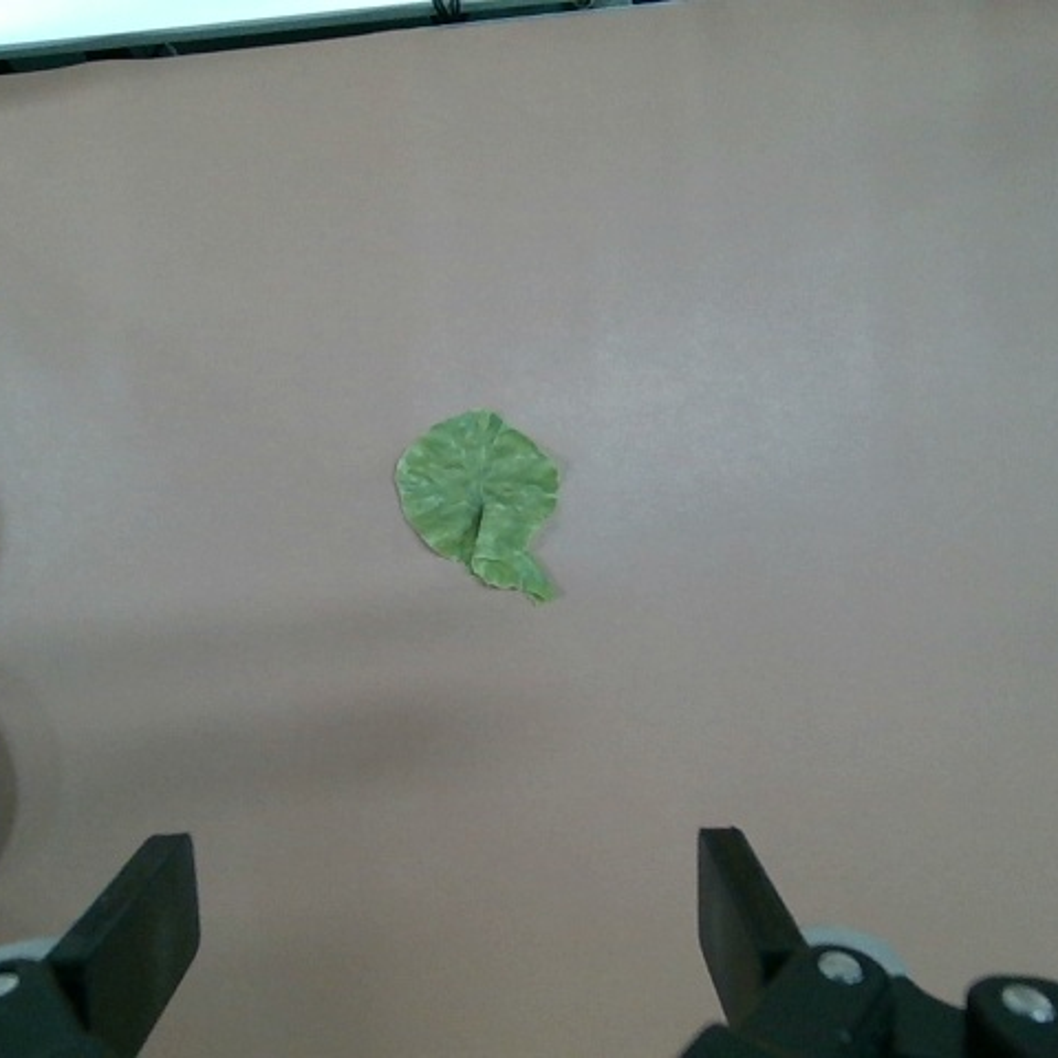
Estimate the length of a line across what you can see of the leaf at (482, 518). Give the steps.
True size ≈ 10.1 cm
Endpoints: (453, 559), (537, 445)
Size in the image = √((537 − 453)² + (559 − 445)²) = 142 px
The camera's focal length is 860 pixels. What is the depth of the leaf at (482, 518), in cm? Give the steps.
Distance from the camera = focal length × true size / size in the image = 860 × 10.1 / 142 = 61.2 cm
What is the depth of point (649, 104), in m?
0.603
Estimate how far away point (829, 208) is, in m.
0.601
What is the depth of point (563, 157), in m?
0.606
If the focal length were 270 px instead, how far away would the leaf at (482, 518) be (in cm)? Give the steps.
Distance from the camera = focal length × true size / size in the image = 270 × 10.1 / 142 = 19.2 cm
